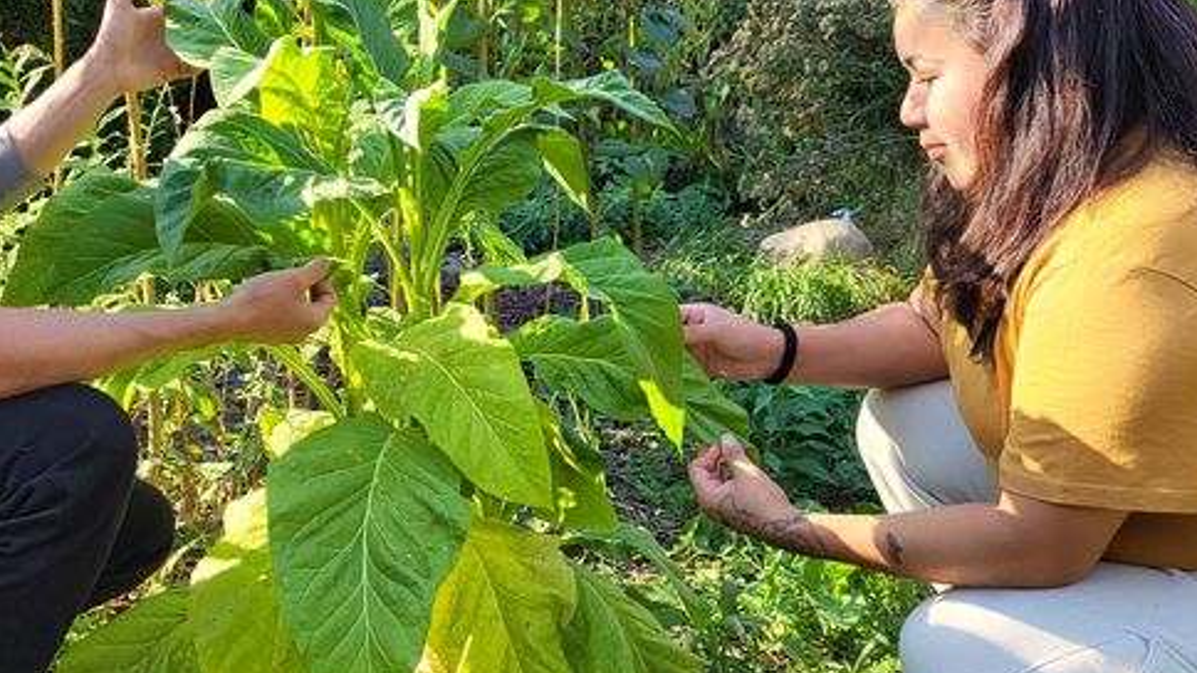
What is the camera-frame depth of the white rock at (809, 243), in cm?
489.5
